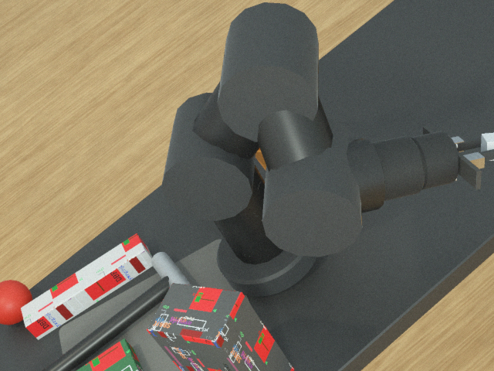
**Question:** Estimate the camera's range to the box near <86, 287>.
**Answer:** 4.1 feet

**Question:** Estimate the camera's range to the spot at pixel <417, 347>.
**Answer:** 5.8 feet

**Question:** Estimate the camera's range to the hammer near <123, 315>.
**Answer:** 3.9 feet

**Question:** Estimate the camera's range to the spot at pixel <56, 245>.
**Answer:** 8.2 feet

**Question:** Estimate the camera's range to the spot at pixel <241, 211>.
**Answer:** 3.5 feet

**Question:** Estimate the camera's range to the spot at pixel <304, 152>.
**Answer:** 3.0 feet

**Question:** Camera-to-spot at pixel <86, 66> range?
**Answer:** 10.4 feet

**Question:** Please report the distance between the lens and the spot at pixel <59, 317>.
**Answer:** 4.1 feet

